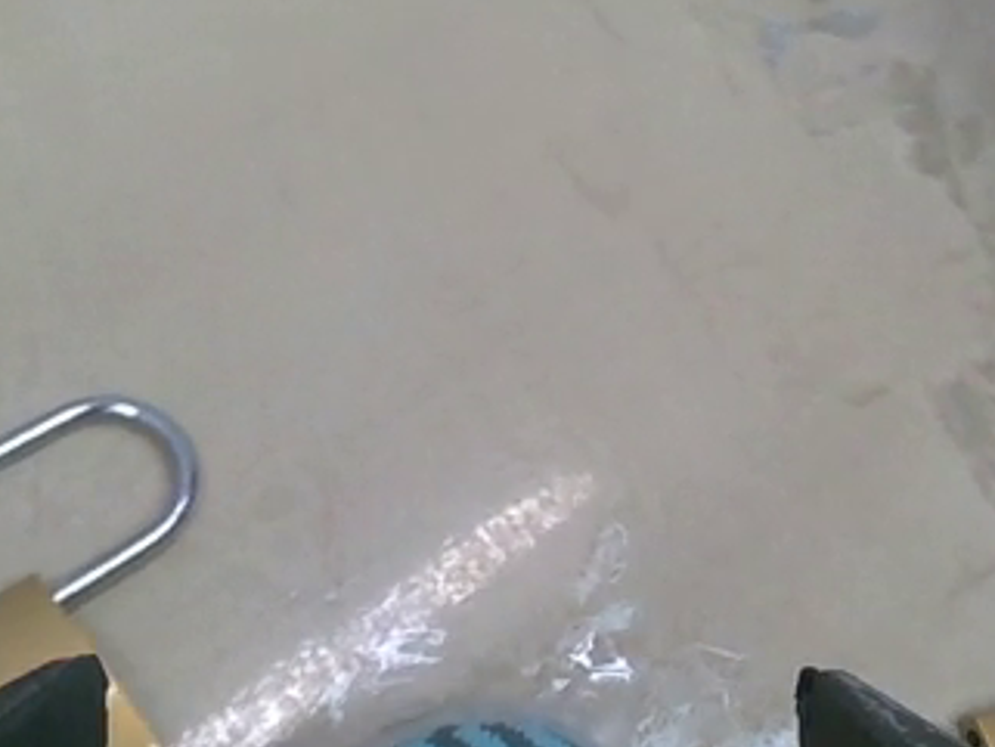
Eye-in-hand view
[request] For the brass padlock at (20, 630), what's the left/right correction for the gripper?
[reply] Left by 129 mm.
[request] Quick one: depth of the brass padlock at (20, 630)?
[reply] Approximately 338 mm.
